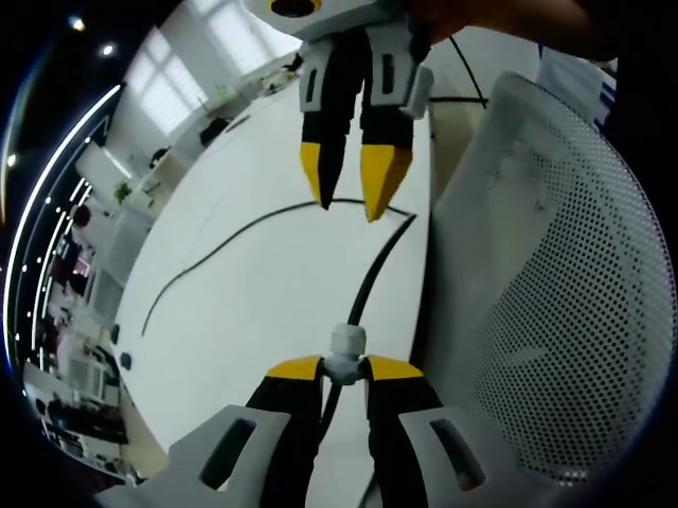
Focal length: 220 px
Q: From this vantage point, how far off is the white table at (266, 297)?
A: 13.6 inches.
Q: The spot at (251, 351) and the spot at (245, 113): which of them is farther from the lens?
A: The spot at (245, 113).
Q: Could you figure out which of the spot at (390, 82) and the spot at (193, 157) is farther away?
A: The spot at (193, 157).
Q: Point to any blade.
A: Not found.
